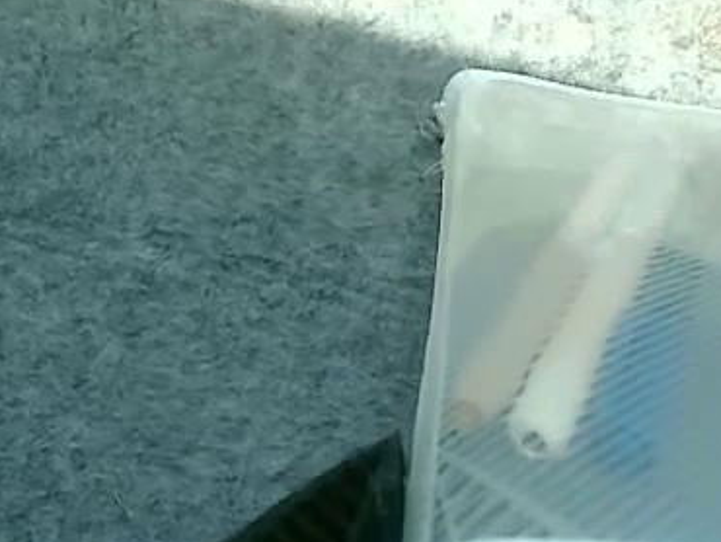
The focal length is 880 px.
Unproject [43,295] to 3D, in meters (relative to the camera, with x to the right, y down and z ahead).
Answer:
(-0.097, 0.008, 0.281)

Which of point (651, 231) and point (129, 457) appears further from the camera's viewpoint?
point (129, 457)

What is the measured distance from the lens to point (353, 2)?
27.4 cm

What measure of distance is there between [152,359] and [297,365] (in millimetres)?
45

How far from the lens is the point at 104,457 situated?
28.0 cm

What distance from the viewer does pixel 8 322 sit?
282 millimetres

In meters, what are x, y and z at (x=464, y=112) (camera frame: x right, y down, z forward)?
(0.032, -0.048, 0.268)

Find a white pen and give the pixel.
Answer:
(583, 346)

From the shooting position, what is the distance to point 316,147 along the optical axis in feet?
0.90

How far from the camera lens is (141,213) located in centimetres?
27.9

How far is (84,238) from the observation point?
280 millimetres

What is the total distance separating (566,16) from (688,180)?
6.3 centimetres

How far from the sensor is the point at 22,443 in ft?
0.93

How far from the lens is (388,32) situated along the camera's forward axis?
10.74 inches

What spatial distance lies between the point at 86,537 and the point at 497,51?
0.647ft

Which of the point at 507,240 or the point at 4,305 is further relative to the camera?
the point at 4,305

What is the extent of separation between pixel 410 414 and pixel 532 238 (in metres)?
0.07
